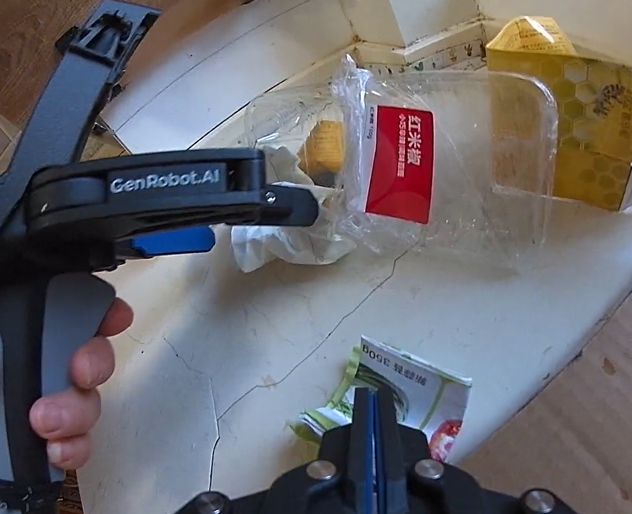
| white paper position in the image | (276, 246) |
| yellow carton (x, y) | (598, 135) |
